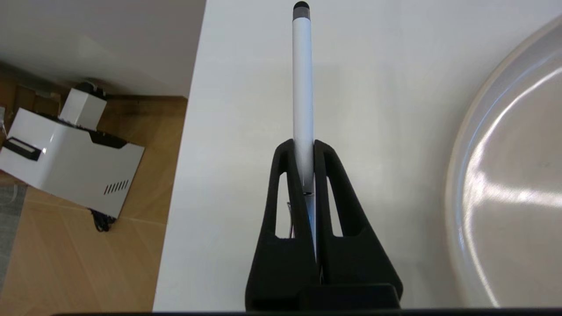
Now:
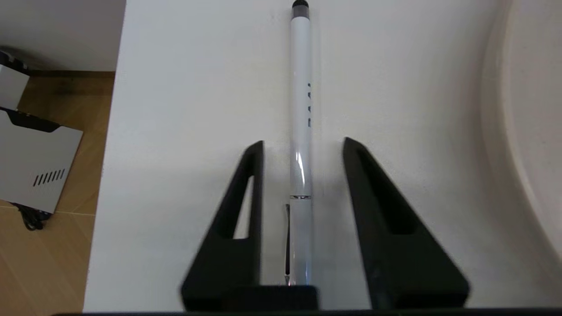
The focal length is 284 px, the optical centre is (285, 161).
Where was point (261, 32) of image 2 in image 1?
[285, 116]
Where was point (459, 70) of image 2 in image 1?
[436, 154]
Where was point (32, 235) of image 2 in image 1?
[100, 236]
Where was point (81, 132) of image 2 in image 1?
[143, 148]
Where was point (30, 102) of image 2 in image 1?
[104, 122]
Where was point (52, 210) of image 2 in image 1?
[117, 216]
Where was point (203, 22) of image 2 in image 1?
[243, 106]
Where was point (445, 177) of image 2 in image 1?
[420, 238]
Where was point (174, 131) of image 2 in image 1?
[219, 188]
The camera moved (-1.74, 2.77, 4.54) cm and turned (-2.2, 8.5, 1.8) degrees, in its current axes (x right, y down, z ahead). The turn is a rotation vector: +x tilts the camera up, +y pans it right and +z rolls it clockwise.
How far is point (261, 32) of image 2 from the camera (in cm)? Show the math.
Match in image 1: (285, 116)
Lens distortion: small
Without the rotation = (285, 116) rotated by (2.2, -8.5, -1.8) degrees = (241, 105)
Shift in y = 105 - 32 = 73 px
Pixels from centre = 105 - 161 = -56 px
Depth = (focal length * move down - pixels from centre * move ahead) / shift = (284 * 2.77 - (-56) * 4.54) / 73 = (786.68 - (-254.24)) / 73 = 1040.92 / 73 = 14.3 cm
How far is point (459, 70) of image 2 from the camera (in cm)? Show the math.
Match in image 1: (436, 154)
Lens distortion: small
Without the rotation = (436, 154) rotated by (2.2, -8.5, -1.8) degrees = (385, 140)
Shift in x = 385 - 459 = -74 px
Pixels from centre = 385 - 285 = 100 px
Depth = (focal length * move right - pixels from centre * move ahead) / shift = (284 * (-1.74) - 100 * 4.54) / (-74) = (-494.16 - 454) / (-74) = -948.16 / (-74) = 12.8 cm
